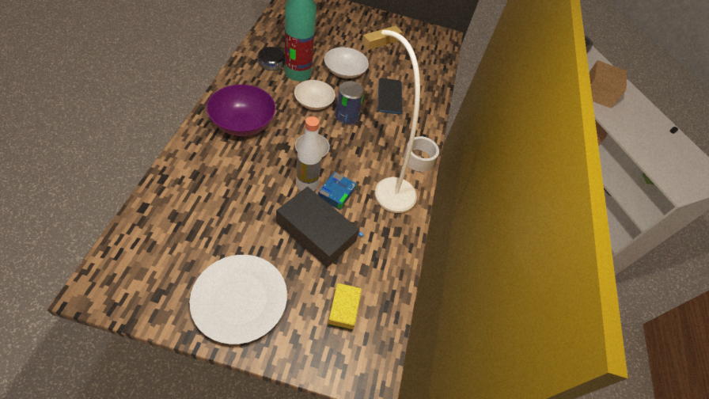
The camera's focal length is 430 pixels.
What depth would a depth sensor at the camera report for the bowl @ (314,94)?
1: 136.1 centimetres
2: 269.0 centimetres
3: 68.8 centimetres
1
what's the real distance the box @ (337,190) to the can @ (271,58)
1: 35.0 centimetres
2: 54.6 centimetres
2
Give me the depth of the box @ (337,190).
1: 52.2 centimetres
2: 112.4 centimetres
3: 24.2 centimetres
2
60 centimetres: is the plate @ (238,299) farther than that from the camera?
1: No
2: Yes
2
